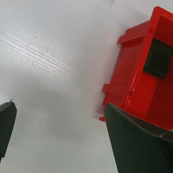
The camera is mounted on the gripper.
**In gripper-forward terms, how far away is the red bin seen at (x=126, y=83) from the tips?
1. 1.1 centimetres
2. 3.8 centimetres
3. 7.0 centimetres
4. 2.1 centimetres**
3.

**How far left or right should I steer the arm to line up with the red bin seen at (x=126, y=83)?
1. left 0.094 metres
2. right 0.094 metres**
2.

